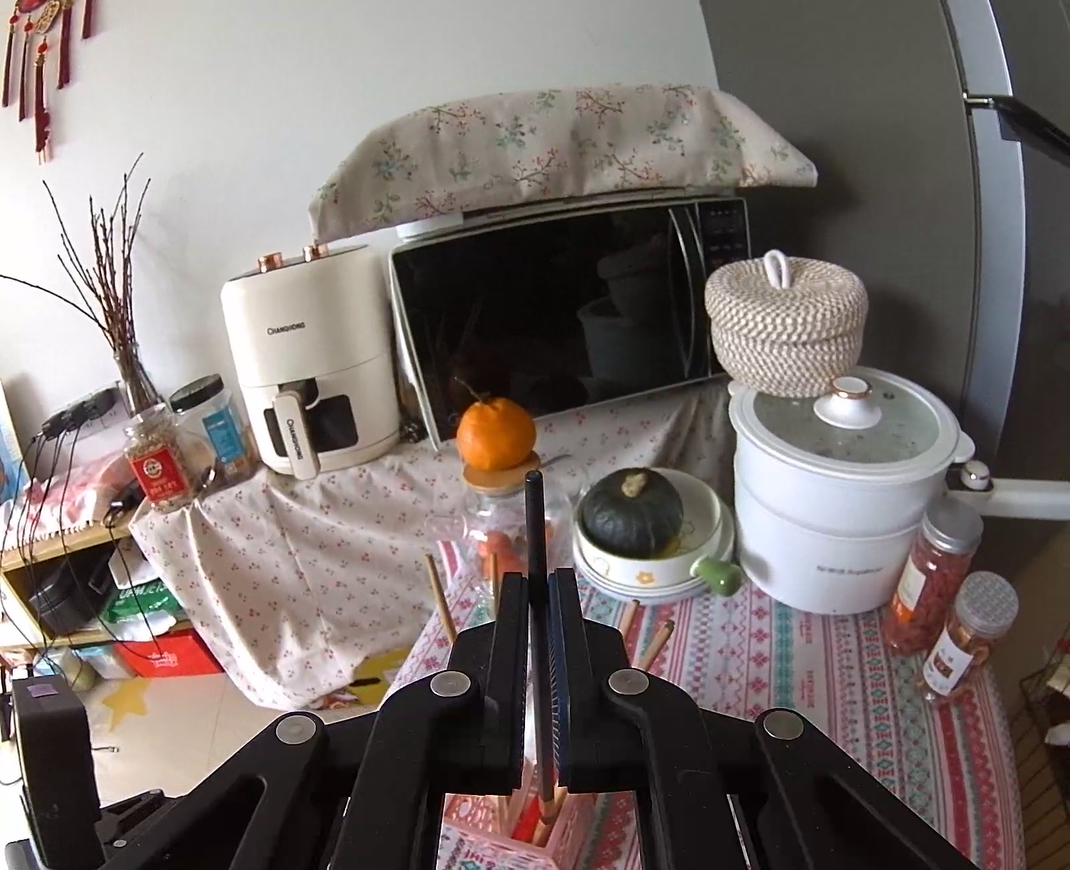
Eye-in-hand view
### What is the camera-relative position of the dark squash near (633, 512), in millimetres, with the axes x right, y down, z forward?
(94, 60, 468)

